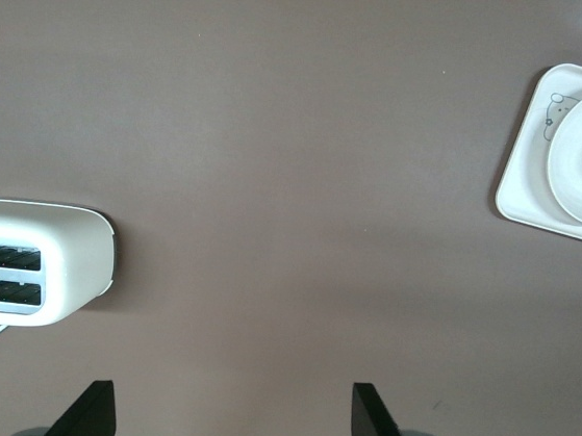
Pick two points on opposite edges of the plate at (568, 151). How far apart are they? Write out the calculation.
True span ~ 13.9 cm
Edge pixels: (567, 112), (567, 212)
Span in the image = 212 - 112 = 100 px
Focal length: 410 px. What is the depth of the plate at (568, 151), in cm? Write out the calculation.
Depth = focal length * true span / span in the image = 410 * 13.9 / 100 = 57.0 cm
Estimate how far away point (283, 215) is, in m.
0.602
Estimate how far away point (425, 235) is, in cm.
60.5
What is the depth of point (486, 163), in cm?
58.5
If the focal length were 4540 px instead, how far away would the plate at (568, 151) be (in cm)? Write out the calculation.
Depth = focal length * true span / span in the image = 4540 * 13.9 / 100 = 631.1 cm
